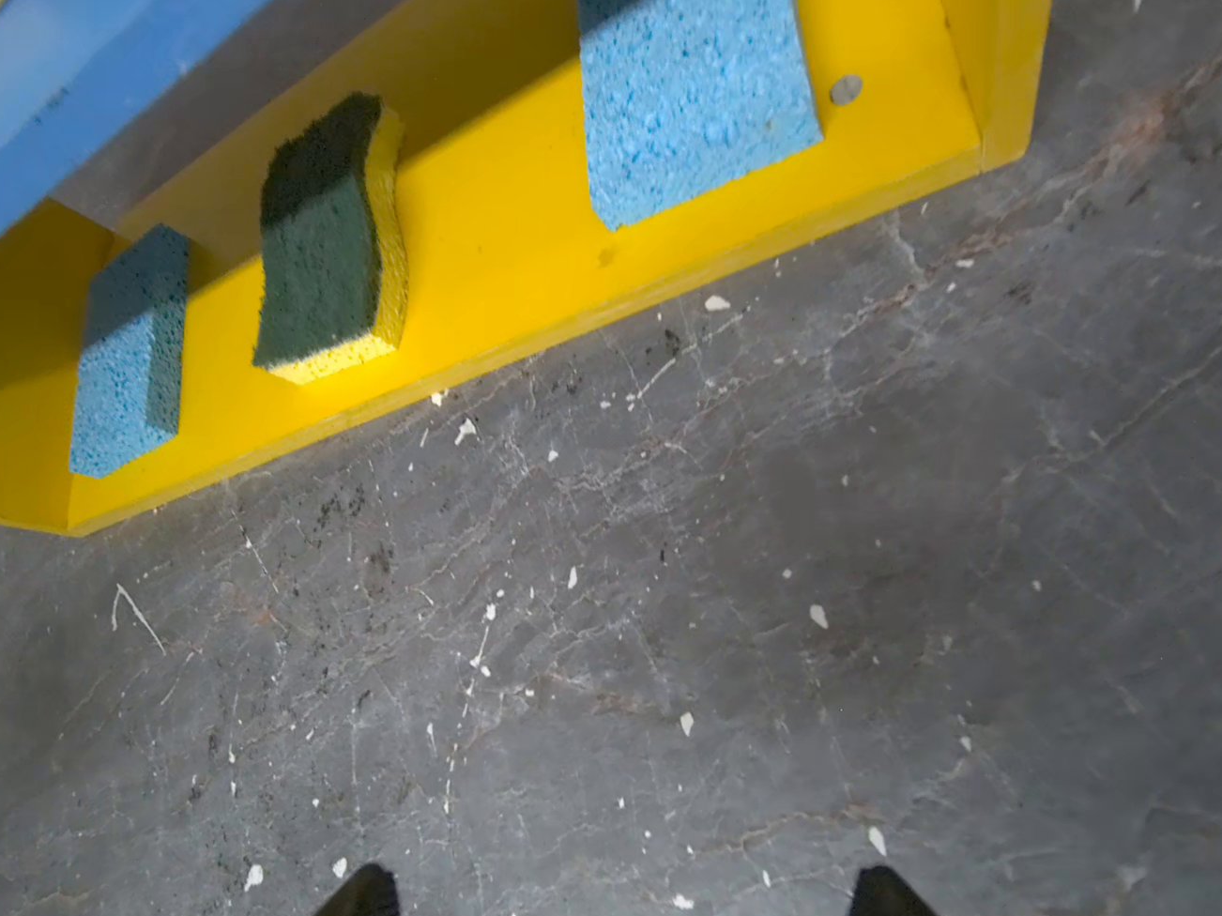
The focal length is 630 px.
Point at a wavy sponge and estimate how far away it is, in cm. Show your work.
Location: (336, 260)
Endpoints: (328, 374), (342, 101)
Size in pixels = √((342 − 328)² + (374 − 101)²) = 273 px
Physical size ≈ 11.7 cm
Depth = focal length × physical size / size in pixels = 630 × 11.7 / 273 = 27.0 cm
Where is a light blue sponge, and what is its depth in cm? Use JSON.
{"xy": [698, 96], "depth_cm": 20.5}
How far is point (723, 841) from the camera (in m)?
0.183
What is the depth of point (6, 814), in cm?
36.8
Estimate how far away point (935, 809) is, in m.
0.161
